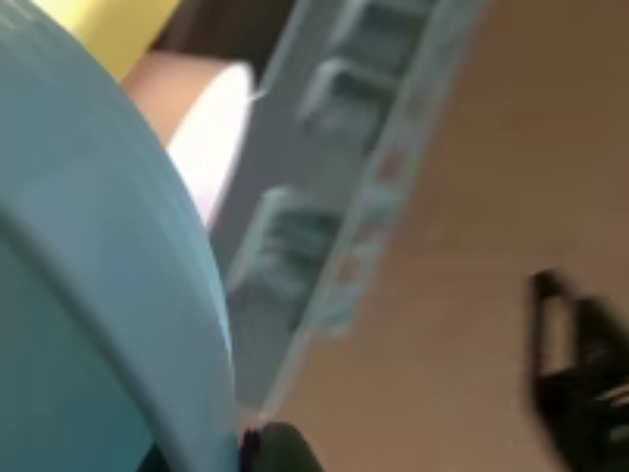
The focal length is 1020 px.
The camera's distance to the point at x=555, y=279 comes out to 61.5cm.
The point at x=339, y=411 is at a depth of 114.2cm.
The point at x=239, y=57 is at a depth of 51.0cm.
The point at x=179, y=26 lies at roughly 44.3cm from the camera.
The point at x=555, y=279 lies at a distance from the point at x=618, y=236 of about 51.0cm.
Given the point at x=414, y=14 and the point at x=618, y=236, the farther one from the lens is the point at x=618, y=236.
